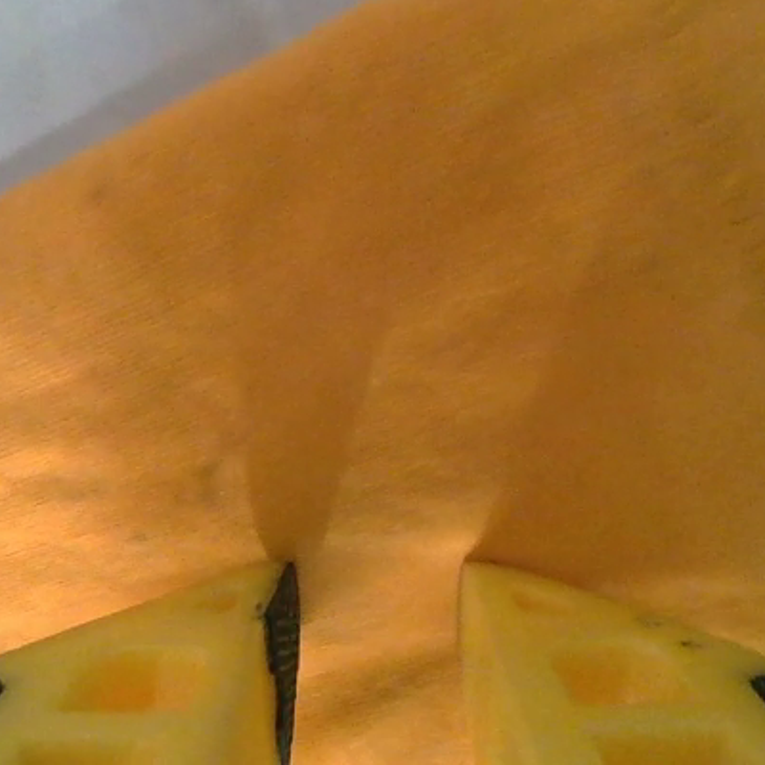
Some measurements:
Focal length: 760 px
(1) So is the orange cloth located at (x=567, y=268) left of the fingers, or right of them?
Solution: right
